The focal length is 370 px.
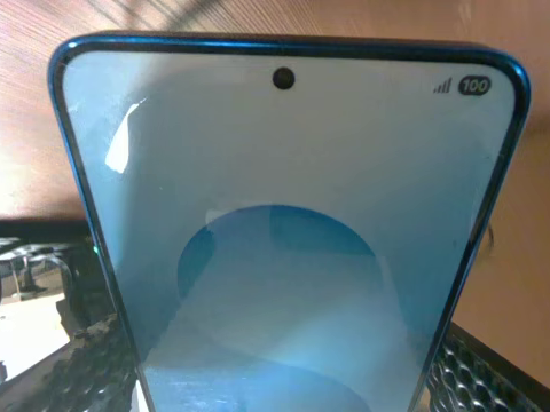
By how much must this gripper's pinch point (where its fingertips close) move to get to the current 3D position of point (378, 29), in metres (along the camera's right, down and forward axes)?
(0.063, -0.146, 0.137)

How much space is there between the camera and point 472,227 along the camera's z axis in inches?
2.61

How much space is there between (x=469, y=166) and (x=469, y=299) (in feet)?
2.80

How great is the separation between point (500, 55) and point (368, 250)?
0.04 m

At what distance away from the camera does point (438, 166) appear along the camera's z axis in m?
0.06

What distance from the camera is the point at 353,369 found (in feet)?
0.29

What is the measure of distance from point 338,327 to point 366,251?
0.073 ft

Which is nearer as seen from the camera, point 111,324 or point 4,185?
point 111,324

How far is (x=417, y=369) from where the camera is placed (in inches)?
3.44

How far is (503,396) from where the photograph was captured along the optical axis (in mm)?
61

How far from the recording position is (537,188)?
778 millimetres

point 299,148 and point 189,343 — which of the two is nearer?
point 299,148

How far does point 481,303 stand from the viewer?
2.563ft

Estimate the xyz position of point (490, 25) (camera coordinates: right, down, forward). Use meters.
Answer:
(0.157, -0.131, 0.262)

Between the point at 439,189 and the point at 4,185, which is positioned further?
the point at 4,185

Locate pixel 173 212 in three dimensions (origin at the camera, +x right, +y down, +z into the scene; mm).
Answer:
(-19, 1, 71)

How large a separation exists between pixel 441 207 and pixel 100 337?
7.5cm

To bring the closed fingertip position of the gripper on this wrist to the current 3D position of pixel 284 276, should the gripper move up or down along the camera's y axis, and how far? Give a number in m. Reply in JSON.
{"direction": "up", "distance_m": 0.019}

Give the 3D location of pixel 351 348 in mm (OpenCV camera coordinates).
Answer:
(18, 34, 87)

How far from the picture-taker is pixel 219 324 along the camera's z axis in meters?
0.09

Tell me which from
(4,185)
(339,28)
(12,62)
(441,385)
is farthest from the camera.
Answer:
(4,185)

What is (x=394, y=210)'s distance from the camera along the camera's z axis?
6.7cm

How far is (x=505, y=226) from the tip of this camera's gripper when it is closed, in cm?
85.2

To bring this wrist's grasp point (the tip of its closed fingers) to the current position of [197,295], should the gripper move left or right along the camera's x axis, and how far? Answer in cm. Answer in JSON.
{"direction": "left", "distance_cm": 1.9}

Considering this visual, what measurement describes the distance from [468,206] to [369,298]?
0.03m

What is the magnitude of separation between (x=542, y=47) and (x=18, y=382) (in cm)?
41.8

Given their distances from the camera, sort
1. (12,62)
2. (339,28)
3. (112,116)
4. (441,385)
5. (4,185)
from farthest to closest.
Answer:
(4,185) → (339,28) → (12,62) → (441,385) → (112,116)
